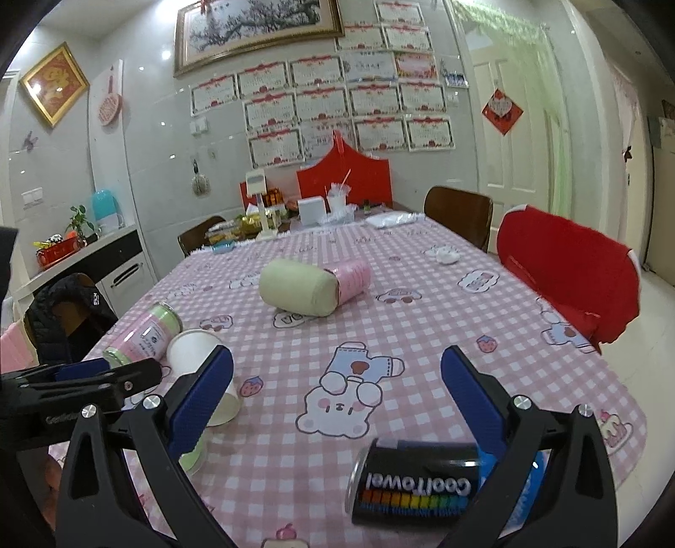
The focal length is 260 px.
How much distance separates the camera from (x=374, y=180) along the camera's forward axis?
1069mm

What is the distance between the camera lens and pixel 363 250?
1.978ft

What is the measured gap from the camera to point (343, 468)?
0.163 m

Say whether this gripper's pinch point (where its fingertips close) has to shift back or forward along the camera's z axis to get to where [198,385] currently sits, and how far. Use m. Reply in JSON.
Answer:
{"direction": "back", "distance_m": 0.051}

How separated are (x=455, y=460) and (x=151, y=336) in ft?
1.187

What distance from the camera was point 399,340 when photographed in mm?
300

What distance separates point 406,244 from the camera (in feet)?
1.960

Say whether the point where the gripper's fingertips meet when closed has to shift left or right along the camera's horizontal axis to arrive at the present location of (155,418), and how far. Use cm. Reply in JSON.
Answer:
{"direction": "left", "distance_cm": 5.7}

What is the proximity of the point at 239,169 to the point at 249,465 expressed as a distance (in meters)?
1.322

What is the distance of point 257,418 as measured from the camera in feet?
0.714

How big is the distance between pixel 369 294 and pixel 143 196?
1.520 meters

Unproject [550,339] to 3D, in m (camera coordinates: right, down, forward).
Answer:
(0.265, 0.079, 0.232)

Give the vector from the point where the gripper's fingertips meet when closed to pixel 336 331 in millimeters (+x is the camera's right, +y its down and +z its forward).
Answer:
(0, 36, 205)

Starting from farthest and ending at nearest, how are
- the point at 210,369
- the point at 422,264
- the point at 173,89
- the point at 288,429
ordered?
1. the point at 173,89
2. the point at 422,264
3. the point at 288,429
4. the point at 210,369

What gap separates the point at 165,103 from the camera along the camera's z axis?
99.0cm

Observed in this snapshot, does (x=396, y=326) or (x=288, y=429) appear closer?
(x=288, y=429)

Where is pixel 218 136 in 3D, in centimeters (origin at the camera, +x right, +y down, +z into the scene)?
(-61.0, -72.7, 111.8)

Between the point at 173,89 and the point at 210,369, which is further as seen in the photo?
the point at 173,89

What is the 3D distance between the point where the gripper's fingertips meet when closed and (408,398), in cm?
13.8

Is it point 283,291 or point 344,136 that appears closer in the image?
point 283,291

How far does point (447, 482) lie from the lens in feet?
0.299

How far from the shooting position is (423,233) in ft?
2.135

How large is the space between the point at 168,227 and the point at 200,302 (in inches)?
44.85

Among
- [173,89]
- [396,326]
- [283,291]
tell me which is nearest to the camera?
[396,326]

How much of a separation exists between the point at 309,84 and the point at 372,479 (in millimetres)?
1428

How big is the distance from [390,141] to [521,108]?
1368 millimetres

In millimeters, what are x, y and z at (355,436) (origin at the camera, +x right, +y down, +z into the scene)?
(17, 136, 191)
